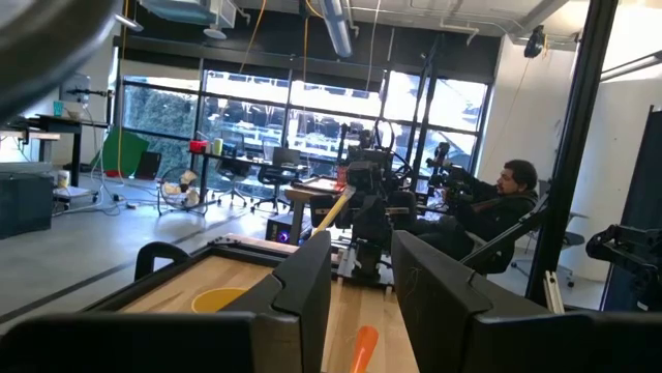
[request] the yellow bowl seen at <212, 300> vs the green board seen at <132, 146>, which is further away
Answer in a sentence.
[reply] Ranking the yellow bowl seen at <212, 300> and the green board seen at <132, 146> by depth, the farther comes out as the green board.
